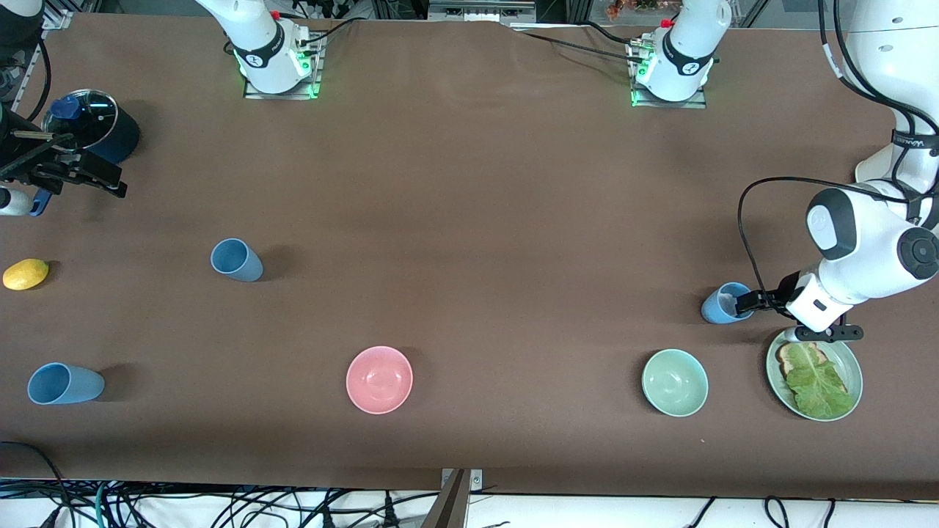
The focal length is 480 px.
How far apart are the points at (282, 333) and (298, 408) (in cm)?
16.8
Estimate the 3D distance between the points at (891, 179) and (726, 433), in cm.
55.8
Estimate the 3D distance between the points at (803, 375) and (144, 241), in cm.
149.7
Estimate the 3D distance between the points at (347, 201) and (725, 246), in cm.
90.2
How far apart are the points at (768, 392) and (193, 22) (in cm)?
171.7
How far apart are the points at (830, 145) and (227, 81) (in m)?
1.560
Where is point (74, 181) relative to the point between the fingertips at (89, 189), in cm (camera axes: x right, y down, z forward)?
3.6, 0.1, -7.1
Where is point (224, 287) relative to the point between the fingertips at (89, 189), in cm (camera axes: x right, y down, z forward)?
-1.4, 16.0, 40.1
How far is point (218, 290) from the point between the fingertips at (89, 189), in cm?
43.3
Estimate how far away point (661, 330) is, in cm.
105.5
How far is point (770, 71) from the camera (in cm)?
127.9
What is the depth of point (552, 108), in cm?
123.8
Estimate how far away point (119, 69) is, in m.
1.284
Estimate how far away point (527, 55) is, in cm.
126.8
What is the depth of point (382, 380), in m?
1.016
